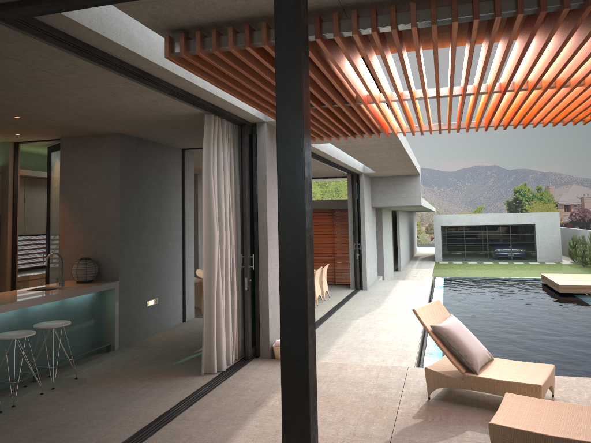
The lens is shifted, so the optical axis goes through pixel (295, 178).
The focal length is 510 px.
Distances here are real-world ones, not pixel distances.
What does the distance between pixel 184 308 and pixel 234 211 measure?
308cm

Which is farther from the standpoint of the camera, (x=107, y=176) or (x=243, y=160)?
(x=107, y=176)

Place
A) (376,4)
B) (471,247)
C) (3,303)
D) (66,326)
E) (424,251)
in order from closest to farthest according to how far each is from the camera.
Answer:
(376,4), (3,303), (66,326), (471,247), (424,251)

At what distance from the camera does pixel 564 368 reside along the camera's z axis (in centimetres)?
667

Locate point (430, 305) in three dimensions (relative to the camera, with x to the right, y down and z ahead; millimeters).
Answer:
(1396, 1308, 5261)

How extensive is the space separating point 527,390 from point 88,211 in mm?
5812

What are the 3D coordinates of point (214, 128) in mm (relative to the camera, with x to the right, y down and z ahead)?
(-947, -593, 5999)

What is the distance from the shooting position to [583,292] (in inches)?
495

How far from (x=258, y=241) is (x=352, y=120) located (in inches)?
75.5

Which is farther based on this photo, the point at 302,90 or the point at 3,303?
the point at 3,303

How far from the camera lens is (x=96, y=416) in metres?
4.50

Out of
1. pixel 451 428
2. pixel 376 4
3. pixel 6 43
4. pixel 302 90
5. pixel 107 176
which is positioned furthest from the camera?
pixel 107 176

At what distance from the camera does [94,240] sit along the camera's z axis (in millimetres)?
7124

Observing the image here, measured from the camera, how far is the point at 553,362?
6950 mm

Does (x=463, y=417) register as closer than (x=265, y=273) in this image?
Yes

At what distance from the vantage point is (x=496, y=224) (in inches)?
1155

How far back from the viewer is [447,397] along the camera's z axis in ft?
15.8

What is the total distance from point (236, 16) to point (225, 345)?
4.02m

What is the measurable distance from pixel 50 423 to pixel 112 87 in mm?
2988

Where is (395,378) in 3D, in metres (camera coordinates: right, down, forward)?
(1.06, 2.13, 5.43)

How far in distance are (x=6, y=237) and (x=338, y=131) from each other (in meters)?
5.18

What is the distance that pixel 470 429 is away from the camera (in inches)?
161

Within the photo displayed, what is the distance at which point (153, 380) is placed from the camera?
5463 millimetres
